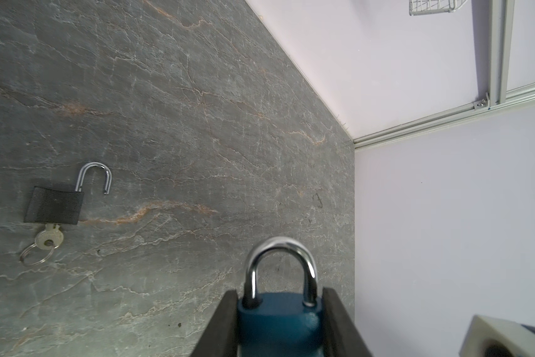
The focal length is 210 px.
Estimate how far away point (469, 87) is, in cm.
57.9
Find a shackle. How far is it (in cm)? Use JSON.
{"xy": [285, 244], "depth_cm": 8.7}
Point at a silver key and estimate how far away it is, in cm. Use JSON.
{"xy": [48, 239], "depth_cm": 17.8}
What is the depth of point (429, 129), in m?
0.69
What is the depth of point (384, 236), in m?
0.66
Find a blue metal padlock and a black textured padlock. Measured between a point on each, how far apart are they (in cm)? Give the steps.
Blue metal padlock: pixel (281, 336), depth ≈ 7.8 cm
Black textured padlock: pixel (55, 206), depth ≈ 18.1 cm
Difference in the image plane ≈ 19.6 cm
Depth difference = 18.1 − 7.8 = 10.3 cm
Distance = √(difference in the image plane² + depth difference²) = √(19.6² + 10.3²) = 22.1 cm
